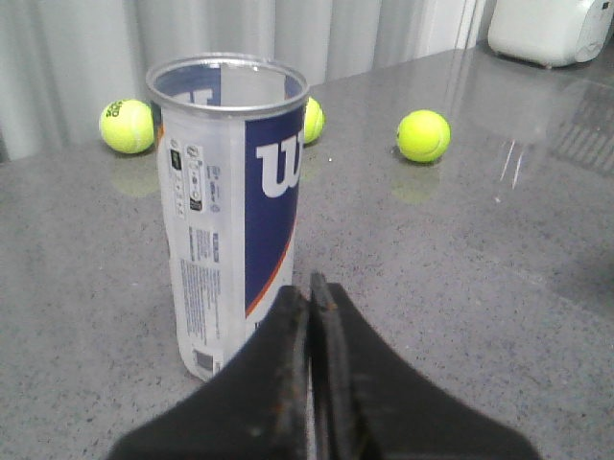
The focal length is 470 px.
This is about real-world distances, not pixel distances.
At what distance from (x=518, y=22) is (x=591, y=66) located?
173 mm

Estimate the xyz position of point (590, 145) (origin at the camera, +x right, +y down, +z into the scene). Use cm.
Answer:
(39.0, -8.8, 65.5)

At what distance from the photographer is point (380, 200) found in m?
0.519

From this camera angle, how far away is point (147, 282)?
40.2 cm

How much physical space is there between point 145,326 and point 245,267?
15.7 cm

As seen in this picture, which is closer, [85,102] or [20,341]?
[20,341]

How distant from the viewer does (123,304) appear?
381 millimetres

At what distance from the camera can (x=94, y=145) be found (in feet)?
1.997

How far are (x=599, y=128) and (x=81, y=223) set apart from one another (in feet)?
2.329

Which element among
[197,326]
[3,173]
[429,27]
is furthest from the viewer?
[429,27]

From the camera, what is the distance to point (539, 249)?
0.455m

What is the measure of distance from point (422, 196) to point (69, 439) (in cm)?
39.5

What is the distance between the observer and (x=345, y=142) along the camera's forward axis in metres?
0.640

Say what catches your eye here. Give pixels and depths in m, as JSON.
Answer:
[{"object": "white appliance", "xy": [552, 28], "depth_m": 0.963}]

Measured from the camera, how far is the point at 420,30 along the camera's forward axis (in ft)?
3.370

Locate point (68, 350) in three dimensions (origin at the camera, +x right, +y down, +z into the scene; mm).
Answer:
(-172, 102, 342)

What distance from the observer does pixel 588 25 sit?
0.946 m

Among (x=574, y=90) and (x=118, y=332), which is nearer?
(x=118, y=332)
